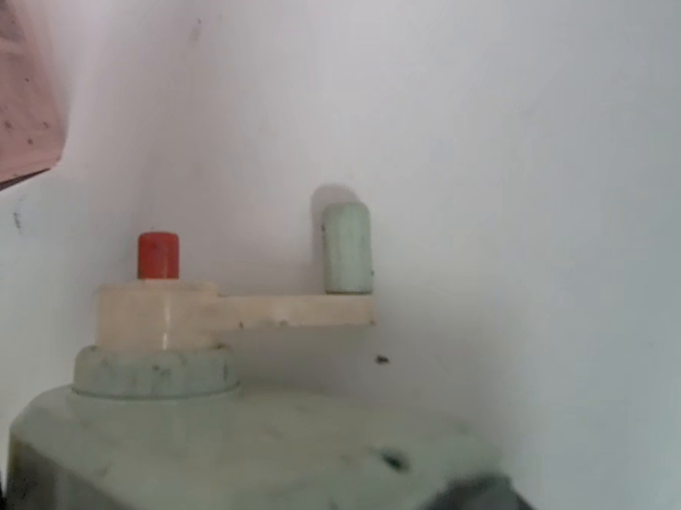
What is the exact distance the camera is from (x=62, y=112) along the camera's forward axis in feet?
0.469

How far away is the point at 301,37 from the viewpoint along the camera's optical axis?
5.34 inches

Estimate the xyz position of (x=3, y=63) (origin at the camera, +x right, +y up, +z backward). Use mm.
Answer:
(-90, 48, -118)

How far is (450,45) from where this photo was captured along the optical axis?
13.1cm

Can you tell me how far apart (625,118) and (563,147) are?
0.014m

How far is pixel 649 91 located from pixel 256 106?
0.089m

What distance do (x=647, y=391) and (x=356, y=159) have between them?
0.245 feet

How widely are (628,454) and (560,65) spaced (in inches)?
3.09

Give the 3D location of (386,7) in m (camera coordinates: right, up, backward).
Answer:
(0.011, 0.060, -0.134)

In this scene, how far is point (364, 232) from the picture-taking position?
5.12 inches

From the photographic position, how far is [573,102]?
128 mm

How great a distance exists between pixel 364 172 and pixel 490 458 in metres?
0.063

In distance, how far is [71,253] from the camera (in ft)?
0.458

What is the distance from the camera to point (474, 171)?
12.9 centimetres

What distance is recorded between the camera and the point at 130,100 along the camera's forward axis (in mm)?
141

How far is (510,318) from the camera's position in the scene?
0.415 feet

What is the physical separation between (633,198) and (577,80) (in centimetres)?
2.7

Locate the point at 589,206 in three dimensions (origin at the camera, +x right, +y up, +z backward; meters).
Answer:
(0.052, 0.011, -0.126)
